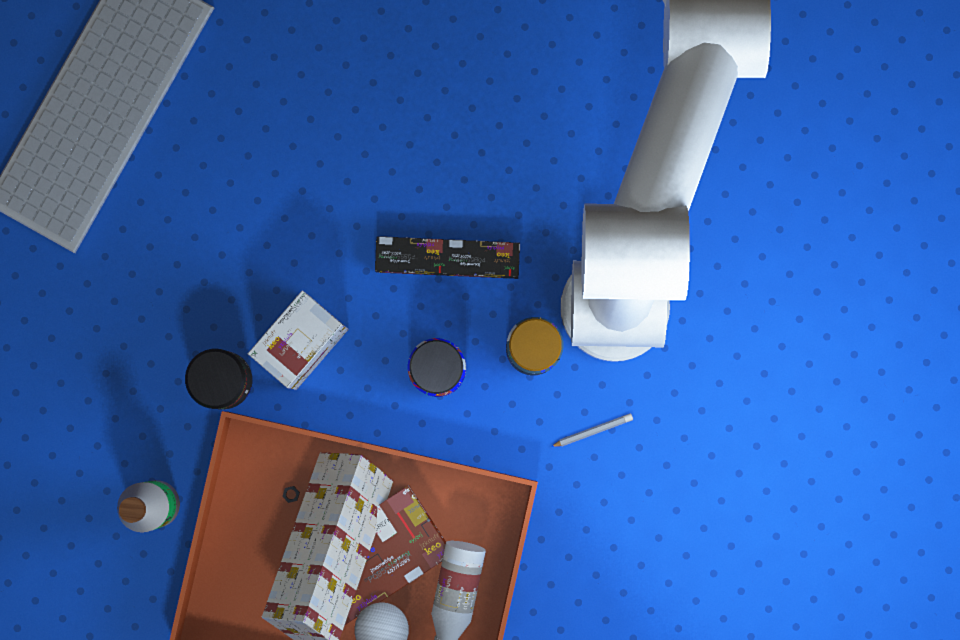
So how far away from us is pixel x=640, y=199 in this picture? The depth is 2.8 metres.
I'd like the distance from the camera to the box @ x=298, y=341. Approximately 3.1 metres.
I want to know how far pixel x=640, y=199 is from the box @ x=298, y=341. The distance is about 0.5 metres.
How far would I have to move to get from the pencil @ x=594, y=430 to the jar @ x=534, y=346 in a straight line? Around 0.2 metres, point to point.
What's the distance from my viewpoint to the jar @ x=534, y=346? Close to 3.1 metres.
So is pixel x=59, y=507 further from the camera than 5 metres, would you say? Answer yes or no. no
